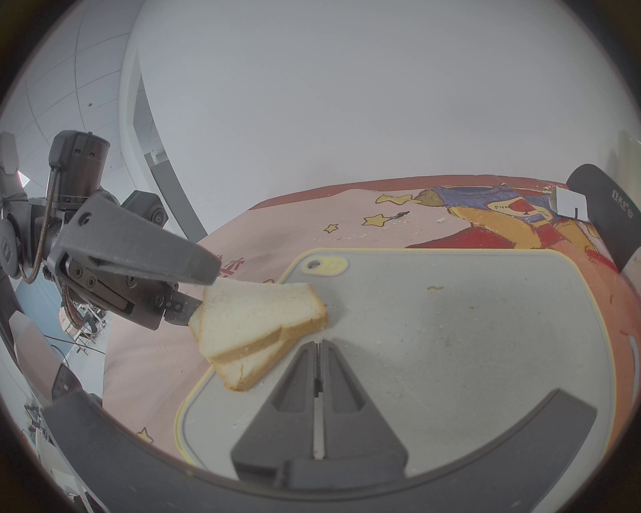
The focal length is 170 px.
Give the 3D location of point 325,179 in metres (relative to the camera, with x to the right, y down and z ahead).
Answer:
(0.014, -0.209, 0.452)

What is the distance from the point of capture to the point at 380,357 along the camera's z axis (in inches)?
3.04

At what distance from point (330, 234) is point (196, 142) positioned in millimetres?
915

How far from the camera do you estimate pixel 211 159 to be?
656mm

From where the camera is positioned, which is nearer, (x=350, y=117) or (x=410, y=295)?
(x=410, y=295)

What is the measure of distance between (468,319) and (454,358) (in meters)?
0.027

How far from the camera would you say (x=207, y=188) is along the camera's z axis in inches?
32.03

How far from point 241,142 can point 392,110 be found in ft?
1.639

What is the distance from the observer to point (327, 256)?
17.1cm

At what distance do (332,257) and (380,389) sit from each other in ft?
0.397

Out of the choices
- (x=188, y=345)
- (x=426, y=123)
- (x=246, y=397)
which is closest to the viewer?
(x=246, y=397)

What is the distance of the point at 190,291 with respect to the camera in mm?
213

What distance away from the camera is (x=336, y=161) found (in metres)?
0.405

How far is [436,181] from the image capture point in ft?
0.890

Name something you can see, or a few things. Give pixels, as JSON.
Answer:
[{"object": "bread halves", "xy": [257, 321]}]

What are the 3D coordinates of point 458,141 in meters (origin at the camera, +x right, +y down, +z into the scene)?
(0.266, -0.219, 0.239)

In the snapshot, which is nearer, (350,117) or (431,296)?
(431,296)

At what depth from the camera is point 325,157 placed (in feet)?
1.351
